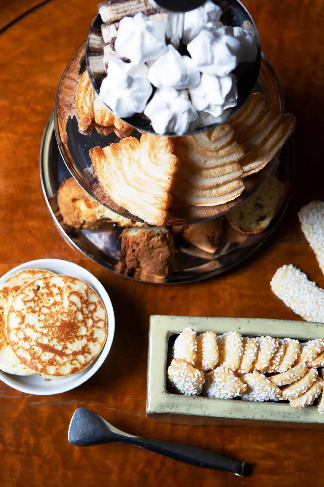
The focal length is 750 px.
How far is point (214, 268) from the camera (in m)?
0.775
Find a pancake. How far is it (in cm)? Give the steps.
Position in the image: (56, 326)
Endpoints: (15, 354), (98, 296)
Apparent size = √((98 − 15)² + (354 − 296)²) = 101 px
Actual size ≈ 9.9 cm
Depth = focal length × actual size ÷ apparent size = 750 × 9.9 ÷ 101 = 73.5 cm
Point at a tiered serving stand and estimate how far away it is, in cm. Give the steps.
Position in the image: (108, 234)
Endpoints: (40, 152), (273, 228)
Apparent size = √((273 − 40)² + (228 − 152)²) = 245 px
Actual size ≈ 25.2 cm
Depth = focal length × actual size ÷ apparent size = 750 × 25.2 ÷ 245 = 77.1 cm
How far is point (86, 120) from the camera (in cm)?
67.2
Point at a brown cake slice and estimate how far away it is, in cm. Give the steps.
Position in the image: (147, 252)
Endpoints: (120, 258), (174, 247)
Apparent size = √((174 − 120)² + (258 − 247)²) = 55 px
Actual size ≈ 5.5 cm
Depth = focal length × actual size ÷ apparent size = 750 × 5.5 ÷ 55 = 75.0 cm
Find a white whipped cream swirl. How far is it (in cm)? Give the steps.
Position in the image: (125, 88)
Endpoints: (125, 62), (126, 116)
Apparent size = √((126 − 125)² + (116 − 62)²) = 54 px
Actual size ≈ 4.0 cm
Depth = focal length × actual size ÷ apparent size = 750 × 4.0 ÷ 54 = 55.6 cm
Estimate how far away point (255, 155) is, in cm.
65.0
